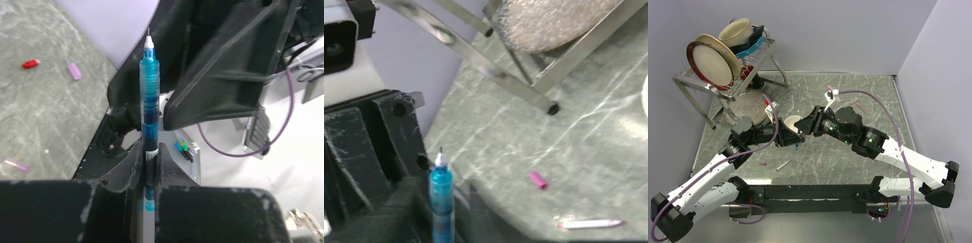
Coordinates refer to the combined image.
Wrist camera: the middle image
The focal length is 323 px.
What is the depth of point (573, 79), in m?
0.500
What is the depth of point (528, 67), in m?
0.548
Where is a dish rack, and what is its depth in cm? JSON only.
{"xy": [509, 74], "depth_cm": 43.8}
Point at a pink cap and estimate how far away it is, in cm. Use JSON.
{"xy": [537, 180], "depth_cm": 49.6}
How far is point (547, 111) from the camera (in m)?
0.512
